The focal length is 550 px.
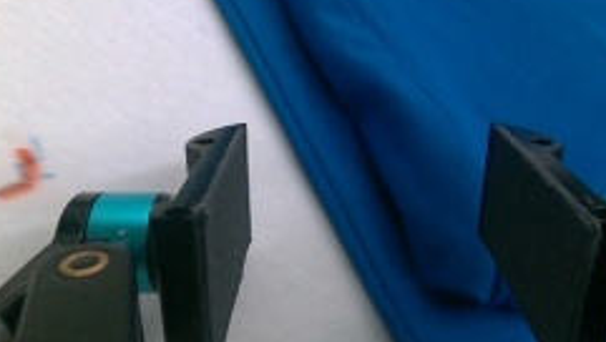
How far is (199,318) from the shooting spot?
0.074 metres

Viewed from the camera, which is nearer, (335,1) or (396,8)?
(335,1)

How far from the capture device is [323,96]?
0.139 meters

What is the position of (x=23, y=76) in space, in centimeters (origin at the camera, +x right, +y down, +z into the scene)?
(-5.9, -2.0, 11.6)

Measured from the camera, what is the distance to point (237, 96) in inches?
5.20

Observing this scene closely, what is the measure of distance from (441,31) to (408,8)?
1.2 centimetres

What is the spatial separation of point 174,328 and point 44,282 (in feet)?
0.061

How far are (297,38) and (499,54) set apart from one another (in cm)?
6.8

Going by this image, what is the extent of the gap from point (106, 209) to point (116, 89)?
49mm

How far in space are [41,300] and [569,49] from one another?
17.9 cm

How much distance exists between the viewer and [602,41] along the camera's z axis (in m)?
0.191

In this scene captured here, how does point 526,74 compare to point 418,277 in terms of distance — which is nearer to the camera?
point 418,277

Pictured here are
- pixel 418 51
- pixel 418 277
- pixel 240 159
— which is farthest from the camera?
pixel 418 51

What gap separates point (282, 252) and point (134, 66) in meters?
0.055

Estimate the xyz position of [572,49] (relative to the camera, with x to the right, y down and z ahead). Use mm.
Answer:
(92, -42, 182)

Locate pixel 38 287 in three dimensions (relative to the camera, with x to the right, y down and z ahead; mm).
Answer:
(-30, 13, 64)

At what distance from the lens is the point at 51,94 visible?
0.382 feet

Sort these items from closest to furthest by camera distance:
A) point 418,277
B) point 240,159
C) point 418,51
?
point 240,159 → point 418,277 → point 418,51

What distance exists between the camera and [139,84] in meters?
0.125

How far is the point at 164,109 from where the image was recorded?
124 millimetres

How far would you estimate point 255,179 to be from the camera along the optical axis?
123 mm

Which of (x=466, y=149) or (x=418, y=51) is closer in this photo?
(x=466, y=149)

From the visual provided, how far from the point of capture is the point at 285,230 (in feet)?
0.392
